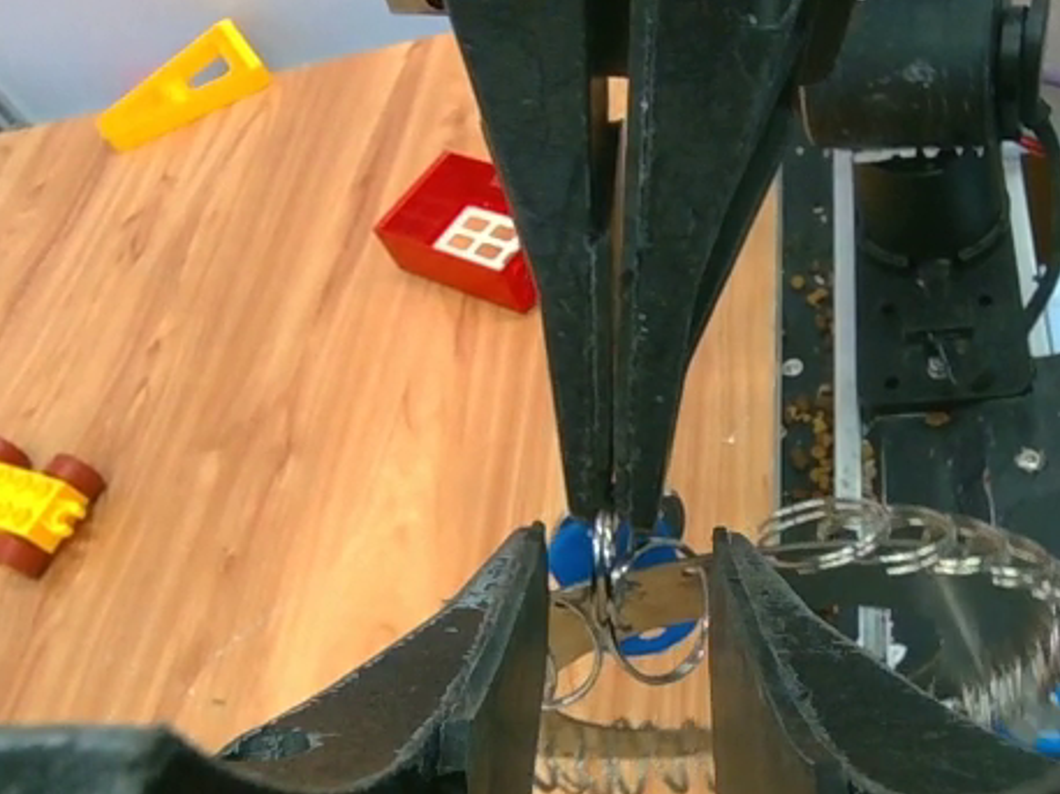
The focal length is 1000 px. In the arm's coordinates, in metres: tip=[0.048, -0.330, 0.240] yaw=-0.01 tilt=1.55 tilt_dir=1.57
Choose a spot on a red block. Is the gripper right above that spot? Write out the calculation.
Red block: pixel (445, 232)
Where the gripper would land: (629, 549)
Error right in the picture ≈ -0.172 m
Error up in the picture ≈ 0.346 m
Picture right, in the arm's axes = (cos(yaw), sin(yaw)) = (cos(-0.01), sin(-0.01)) = (1.000, -0.010)
Picture up, in the arm's axes = (-sin(yaw), cos(yaw)) = (0.010, 1.000)
Move = error right * picture right + error up * picture up = -0.172 * (1.000, -0.010) + 0.346 * (0.010, 1.000) = (-0.169, 0.348) m
New position = tip + move = (0.048, -0.330) + (-0.169, 0.348) = (-0.121, 0.018) m
Distance to move = sqrt((-0.169)^2 + 0.348^2) = 0.387 m
Lined up (within 0.02 m)? 0.387 >= 0.02, so no
